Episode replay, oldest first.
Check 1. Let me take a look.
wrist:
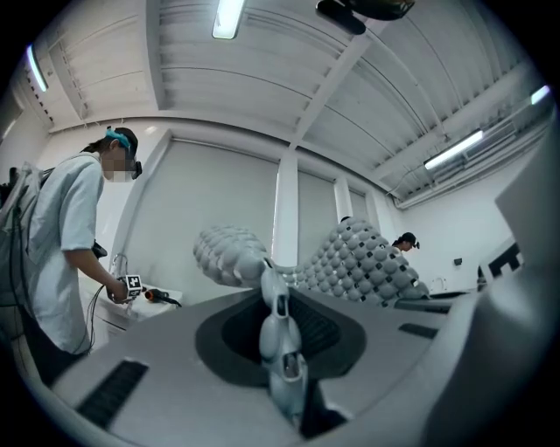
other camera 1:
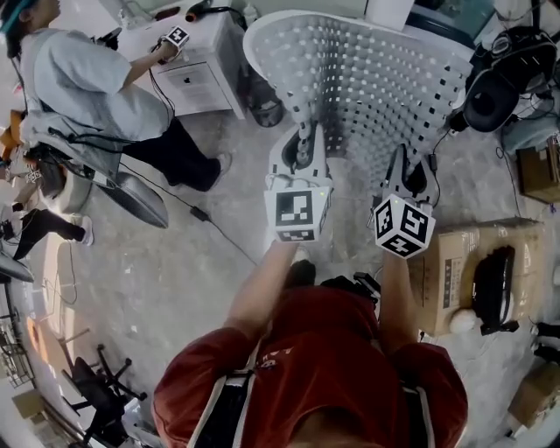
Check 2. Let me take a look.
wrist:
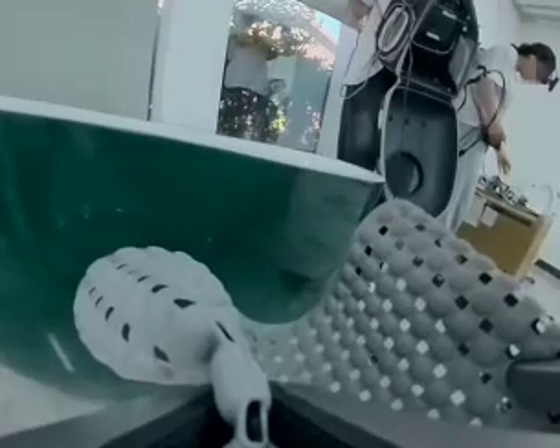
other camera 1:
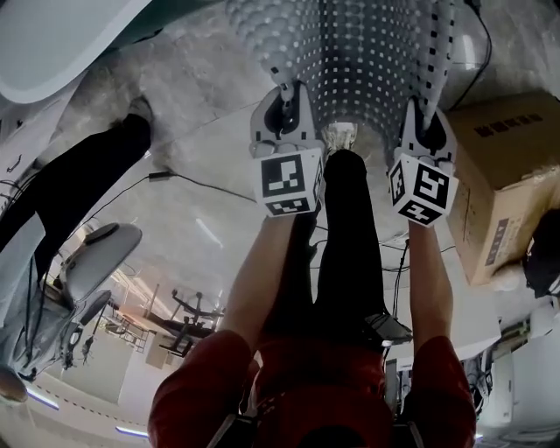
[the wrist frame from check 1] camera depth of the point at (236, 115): 4.4 feet
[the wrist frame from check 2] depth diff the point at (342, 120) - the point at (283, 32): -0.6 feet
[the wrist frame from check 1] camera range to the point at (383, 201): 7.8 feet
